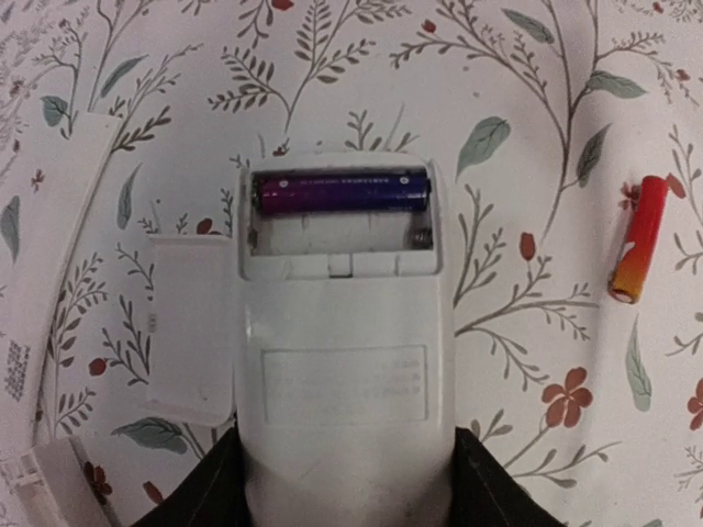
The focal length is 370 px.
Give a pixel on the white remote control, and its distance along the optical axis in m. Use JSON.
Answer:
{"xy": [343, 363], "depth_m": 0.083}

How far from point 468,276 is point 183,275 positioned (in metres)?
0.087

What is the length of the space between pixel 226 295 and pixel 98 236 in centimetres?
6.1

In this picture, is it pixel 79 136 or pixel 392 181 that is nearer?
pixel 392 181

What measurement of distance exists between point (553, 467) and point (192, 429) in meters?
0.113

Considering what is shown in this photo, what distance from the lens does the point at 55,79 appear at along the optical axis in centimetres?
13.9

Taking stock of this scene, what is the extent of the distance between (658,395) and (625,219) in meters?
0.060

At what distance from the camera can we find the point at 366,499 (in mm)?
77

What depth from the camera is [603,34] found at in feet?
0.364

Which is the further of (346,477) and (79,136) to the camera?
(79,136)

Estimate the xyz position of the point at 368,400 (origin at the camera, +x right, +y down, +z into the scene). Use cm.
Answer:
(0.5, 3.2, 8.1)

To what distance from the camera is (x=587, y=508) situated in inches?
3.37

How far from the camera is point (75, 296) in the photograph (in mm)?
116

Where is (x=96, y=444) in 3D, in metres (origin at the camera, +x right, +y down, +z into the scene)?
(-0.094, 0.069, 0.106)

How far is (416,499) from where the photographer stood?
7.7cm

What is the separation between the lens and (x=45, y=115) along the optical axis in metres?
0.136

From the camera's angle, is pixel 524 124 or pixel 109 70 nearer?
pixel 524 124

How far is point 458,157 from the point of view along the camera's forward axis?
109 millimetres
